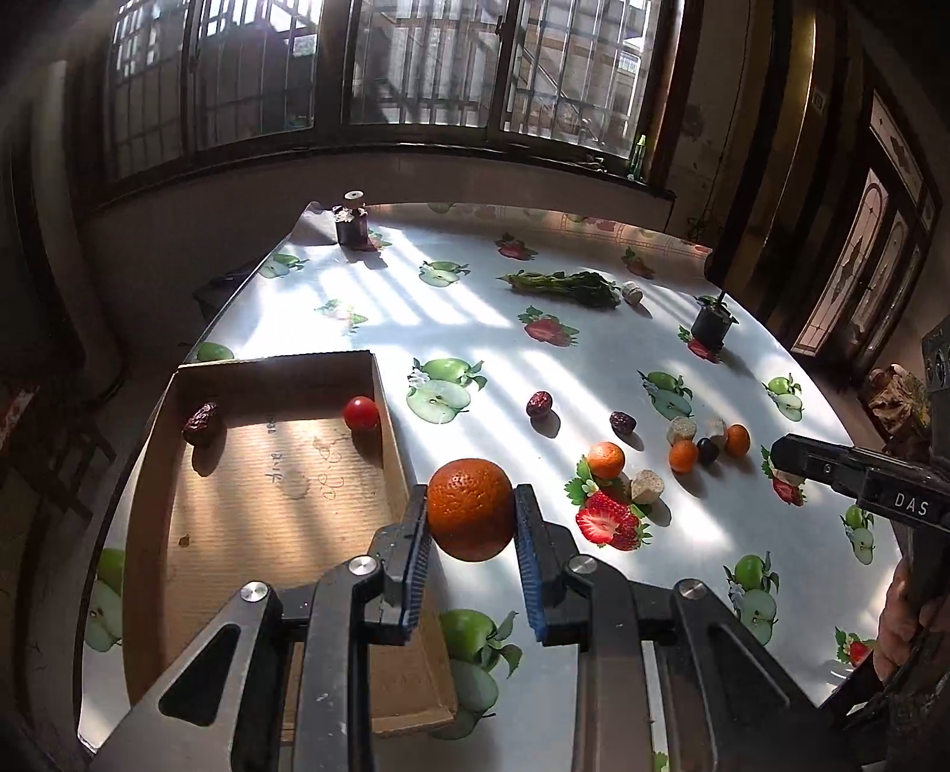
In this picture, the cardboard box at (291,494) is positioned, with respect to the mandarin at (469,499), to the left.
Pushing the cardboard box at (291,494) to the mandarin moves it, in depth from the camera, closer
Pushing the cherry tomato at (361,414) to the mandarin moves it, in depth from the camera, closer
